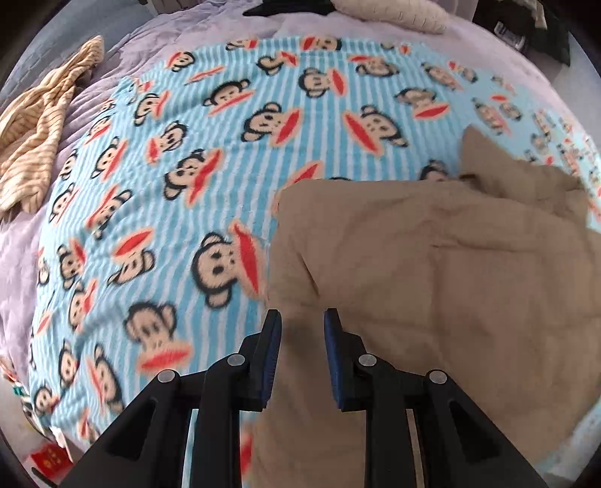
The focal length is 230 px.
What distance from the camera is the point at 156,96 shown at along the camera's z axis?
0.268 metres

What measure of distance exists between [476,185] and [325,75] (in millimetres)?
262

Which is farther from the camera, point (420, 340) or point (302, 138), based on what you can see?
point (302, 138)

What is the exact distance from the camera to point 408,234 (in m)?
0.129

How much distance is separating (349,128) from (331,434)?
0.294m

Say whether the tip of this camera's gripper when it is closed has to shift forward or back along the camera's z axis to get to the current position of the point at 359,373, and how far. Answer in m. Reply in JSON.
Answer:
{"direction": "back", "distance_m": 0.061}

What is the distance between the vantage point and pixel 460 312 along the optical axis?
0.355 feet

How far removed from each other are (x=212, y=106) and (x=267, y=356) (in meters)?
0.338

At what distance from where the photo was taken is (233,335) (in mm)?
175

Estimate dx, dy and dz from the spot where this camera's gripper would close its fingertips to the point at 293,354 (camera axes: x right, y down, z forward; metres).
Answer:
(-0.005, 0.024, 0.001)

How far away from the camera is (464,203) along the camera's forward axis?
0.130 meters

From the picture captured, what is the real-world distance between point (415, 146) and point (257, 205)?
19.3cm

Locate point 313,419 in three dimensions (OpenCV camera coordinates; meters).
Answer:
(0.007, 0.103, 0.119)

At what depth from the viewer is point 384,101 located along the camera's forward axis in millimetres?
250

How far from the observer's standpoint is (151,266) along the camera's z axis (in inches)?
7.87

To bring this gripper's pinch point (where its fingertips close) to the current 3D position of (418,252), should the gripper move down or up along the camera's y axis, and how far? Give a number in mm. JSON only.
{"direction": "up", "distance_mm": 37}

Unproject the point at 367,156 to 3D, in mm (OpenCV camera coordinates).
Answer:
(71, -108, 228)

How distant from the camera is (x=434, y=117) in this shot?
9.31 inches

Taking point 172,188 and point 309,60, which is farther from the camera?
point 309,60

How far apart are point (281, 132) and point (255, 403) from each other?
25.9cm

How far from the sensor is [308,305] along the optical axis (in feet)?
0.460

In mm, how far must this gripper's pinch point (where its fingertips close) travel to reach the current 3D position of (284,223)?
62

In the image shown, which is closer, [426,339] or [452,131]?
[426,339]

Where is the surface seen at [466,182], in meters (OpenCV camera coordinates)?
(0.160, -0.072, 0.177)

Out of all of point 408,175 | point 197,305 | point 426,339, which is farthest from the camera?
point 408,175

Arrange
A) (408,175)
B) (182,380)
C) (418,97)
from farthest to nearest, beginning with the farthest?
1. (418,97)
2. (408,175)
3. (182,380)

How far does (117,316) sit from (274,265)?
7.06 inches
